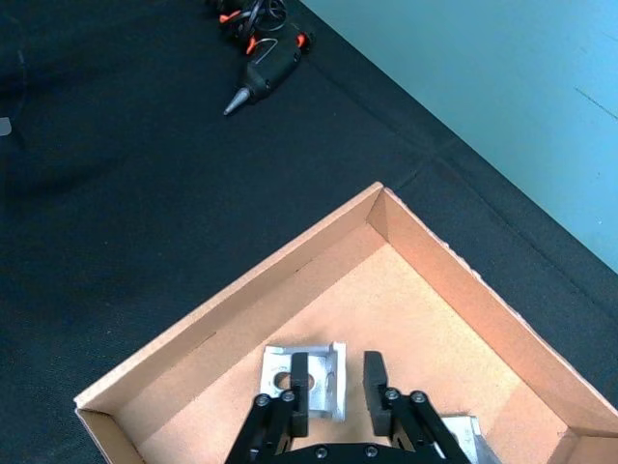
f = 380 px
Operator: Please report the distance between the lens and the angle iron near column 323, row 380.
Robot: 202 mm from the camera.
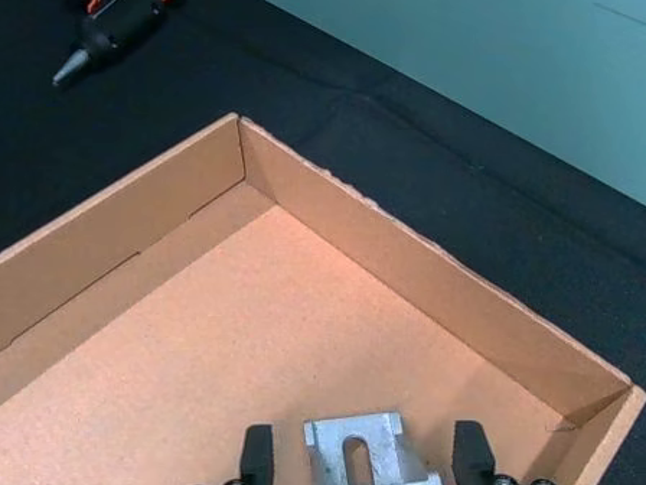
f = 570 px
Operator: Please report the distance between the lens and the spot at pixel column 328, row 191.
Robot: 245 mm from the camera.
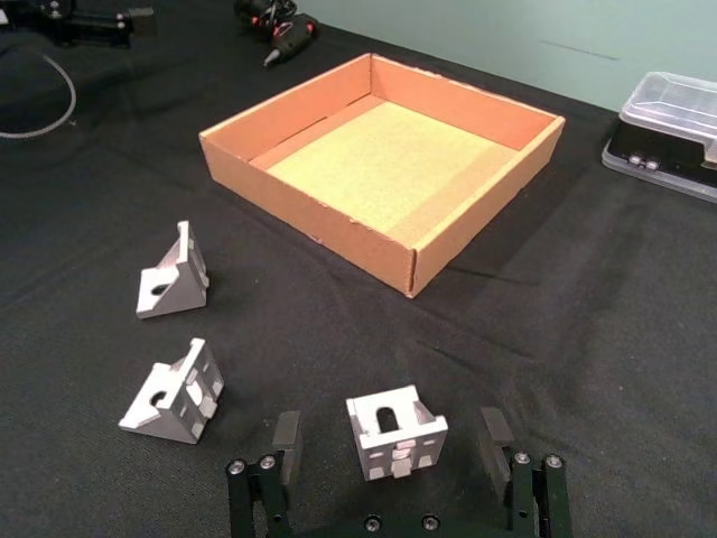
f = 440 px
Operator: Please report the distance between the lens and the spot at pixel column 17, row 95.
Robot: 457 mm from the camera.
